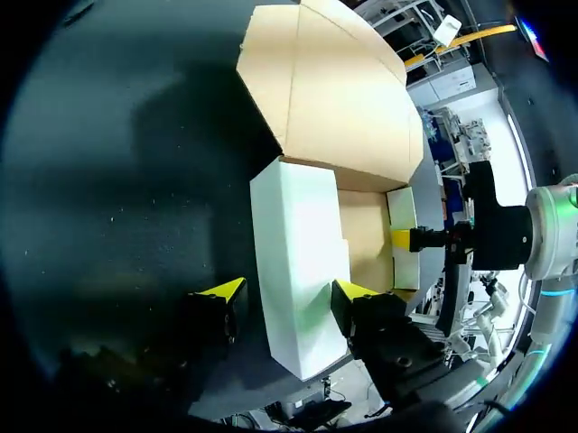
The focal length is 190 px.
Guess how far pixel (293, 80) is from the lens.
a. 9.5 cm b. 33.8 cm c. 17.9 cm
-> a
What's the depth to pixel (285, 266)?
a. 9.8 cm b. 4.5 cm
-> a
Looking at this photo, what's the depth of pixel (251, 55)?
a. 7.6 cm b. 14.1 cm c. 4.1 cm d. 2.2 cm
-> a
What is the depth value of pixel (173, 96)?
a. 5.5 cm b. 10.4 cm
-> b
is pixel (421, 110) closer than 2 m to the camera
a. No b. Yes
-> a
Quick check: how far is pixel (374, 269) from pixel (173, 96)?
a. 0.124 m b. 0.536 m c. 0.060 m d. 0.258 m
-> d
